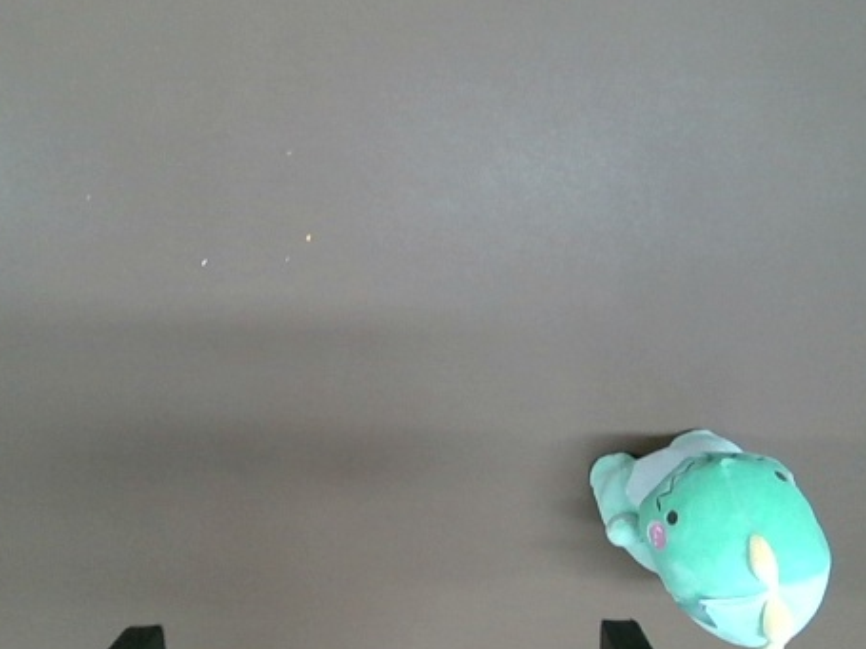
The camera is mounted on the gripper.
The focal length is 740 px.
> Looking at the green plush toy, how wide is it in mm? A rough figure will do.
99 mm
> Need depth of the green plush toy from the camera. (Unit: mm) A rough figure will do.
406 mm
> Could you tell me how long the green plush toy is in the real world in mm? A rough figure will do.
152 mm
